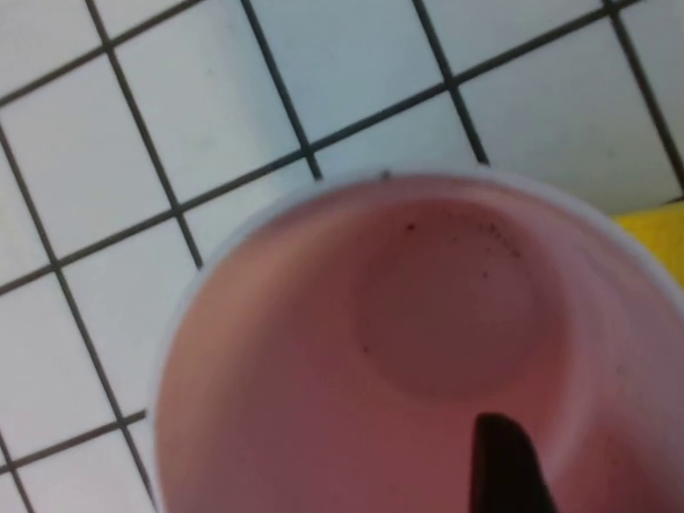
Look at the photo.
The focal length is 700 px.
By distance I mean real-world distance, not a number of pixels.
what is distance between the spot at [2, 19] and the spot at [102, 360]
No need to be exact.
approx. 153 millimeters
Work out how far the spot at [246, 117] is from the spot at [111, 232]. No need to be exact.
approx. 78 millimeters
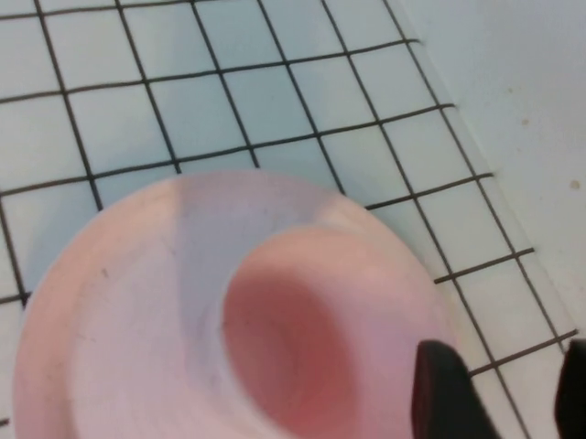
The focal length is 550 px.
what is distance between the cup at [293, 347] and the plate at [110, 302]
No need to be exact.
approx. 84 millimeters
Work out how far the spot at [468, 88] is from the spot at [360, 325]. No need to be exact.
approx. 157 millimeters
